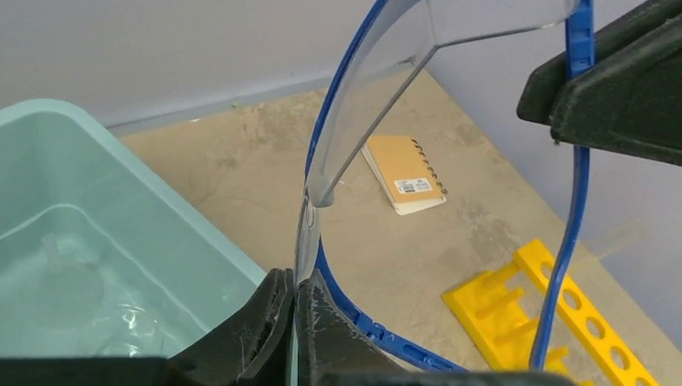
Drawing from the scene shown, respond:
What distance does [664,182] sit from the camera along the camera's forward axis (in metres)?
0.56

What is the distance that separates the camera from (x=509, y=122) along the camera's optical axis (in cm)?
69.5

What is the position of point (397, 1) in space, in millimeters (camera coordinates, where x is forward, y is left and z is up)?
(109, -13, 46)

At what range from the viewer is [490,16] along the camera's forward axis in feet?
0.34

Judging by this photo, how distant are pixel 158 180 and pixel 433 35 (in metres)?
0.23

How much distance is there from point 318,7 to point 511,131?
346 millimetres

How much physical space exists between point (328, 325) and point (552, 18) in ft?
0.27

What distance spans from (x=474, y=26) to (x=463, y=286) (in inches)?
17.25

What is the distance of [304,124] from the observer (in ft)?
1.90

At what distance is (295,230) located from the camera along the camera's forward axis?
480mm

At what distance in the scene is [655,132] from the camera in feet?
0.35

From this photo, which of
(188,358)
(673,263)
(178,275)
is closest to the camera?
(188,358)

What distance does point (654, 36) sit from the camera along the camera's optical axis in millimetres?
100

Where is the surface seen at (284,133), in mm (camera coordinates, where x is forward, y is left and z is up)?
(558, 70, 73)

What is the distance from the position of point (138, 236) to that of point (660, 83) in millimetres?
319

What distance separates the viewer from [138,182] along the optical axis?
28.6 centimetres

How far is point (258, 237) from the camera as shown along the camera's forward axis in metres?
0.46

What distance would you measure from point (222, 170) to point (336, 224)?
13.9 centimetres

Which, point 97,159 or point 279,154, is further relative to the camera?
point 279,154

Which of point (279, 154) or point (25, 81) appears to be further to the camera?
point (279, 154)

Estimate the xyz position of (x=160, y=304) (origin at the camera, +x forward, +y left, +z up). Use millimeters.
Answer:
(363, 148, -91)

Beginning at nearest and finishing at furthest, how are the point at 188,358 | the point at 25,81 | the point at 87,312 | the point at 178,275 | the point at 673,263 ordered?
the point at 188,358
the point at 178,275
the point at 87,312
the point at 25,81
the point at 673,263

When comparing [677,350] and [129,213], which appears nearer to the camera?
[129,213]
